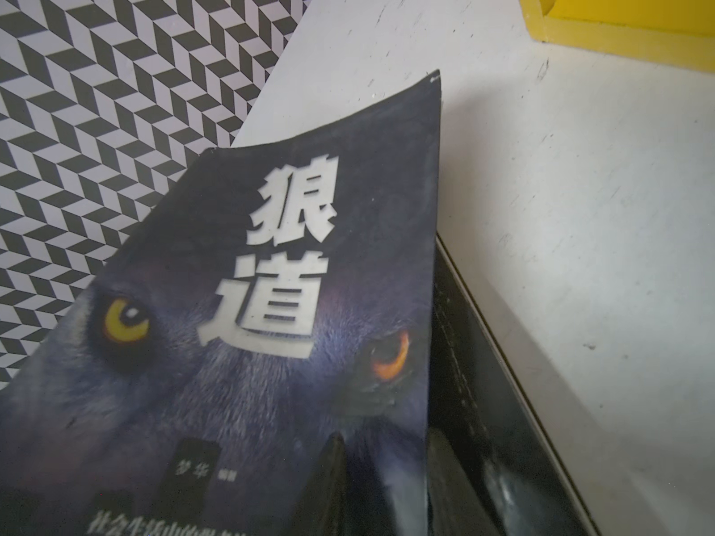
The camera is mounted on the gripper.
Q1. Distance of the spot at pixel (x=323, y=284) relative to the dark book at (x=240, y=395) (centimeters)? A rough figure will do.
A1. ~5 cm

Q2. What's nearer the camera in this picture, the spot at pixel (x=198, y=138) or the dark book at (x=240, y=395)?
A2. the dark book at (x=240, y=395)

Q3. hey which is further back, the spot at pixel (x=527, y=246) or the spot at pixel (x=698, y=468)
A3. the spot at pixel (x=527, y=246)

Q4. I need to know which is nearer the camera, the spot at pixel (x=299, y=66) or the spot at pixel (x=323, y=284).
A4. the spot at pixel (x=323, y=284)

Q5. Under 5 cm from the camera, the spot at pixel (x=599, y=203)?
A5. no

